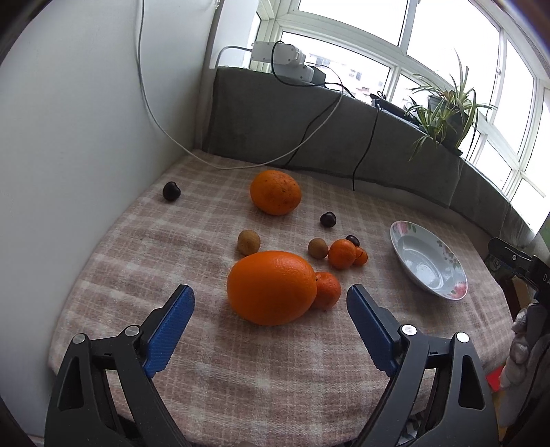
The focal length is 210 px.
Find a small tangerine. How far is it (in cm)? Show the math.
Position in the image: (327, 290)
Edge pixels: (324, 311), (329, 272)
Apparent size = sqrt((329 - 324)^2 + (311 - 272)^2) = 39 px
Real size ≈ 3.8 cm
Depth = focal length * real size / apparent size = 210 * 3.8 / 39 = 20.5 cm
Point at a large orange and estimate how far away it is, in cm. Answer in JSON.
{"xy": [271, 287], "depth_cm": 15.0}
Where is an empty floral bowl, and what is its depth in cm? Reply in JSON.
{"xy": [447, 271], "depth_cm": 27.2}
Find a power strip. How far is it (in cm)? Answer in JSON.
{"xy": [285, 62], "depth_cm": 32.1}
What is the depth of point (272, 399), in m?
0.125
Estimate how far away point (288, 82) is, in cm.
34.1
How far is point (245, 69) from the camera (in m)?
0.336
